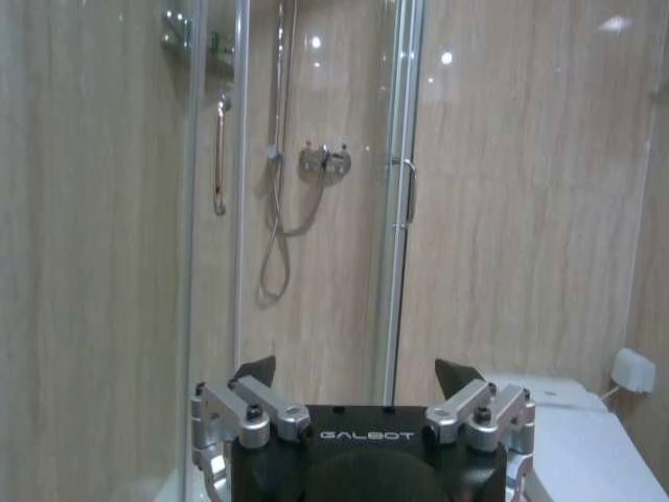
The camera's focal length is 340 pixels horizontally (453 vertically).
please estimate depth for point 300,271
143.1 centimeters
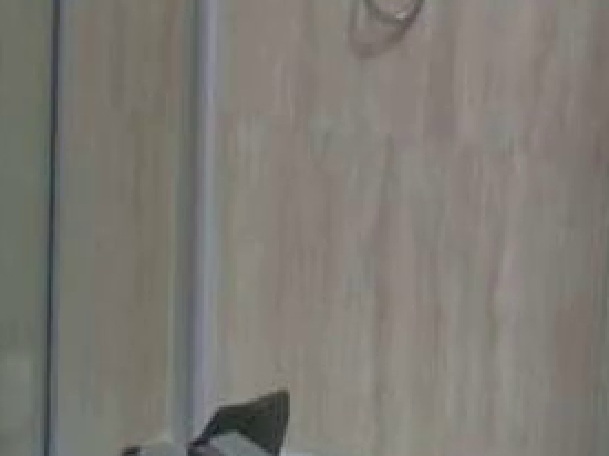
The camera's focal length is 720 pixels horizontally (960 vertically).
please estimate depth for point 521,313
118.8 centimeters
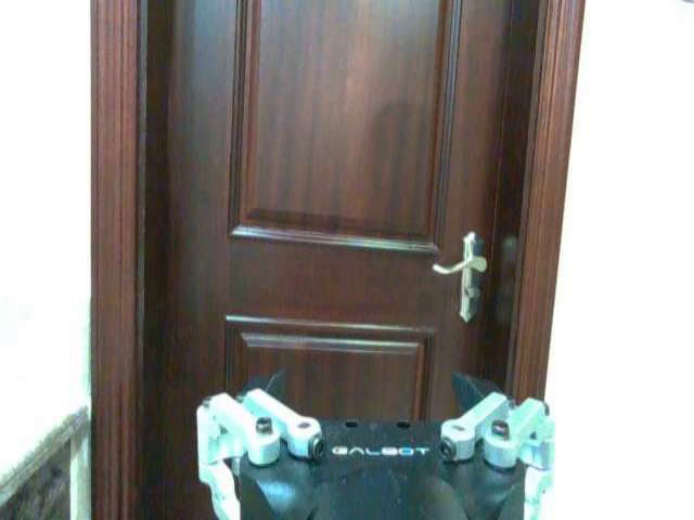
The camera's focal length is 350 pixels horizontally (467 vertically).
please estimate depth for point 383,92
73.7 centimeters
